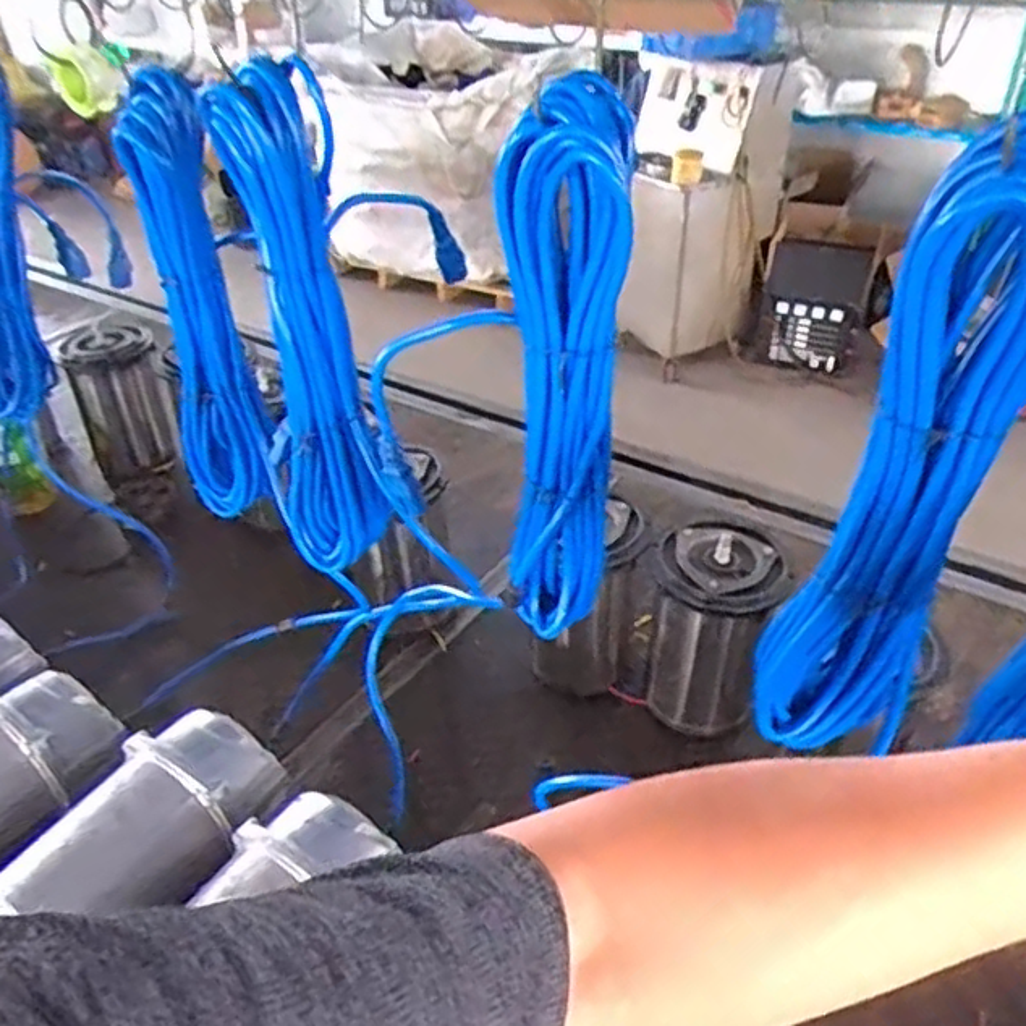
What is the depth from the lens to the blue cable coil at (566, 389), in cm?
56.3
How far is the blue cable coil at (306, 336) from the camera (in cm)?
67.0
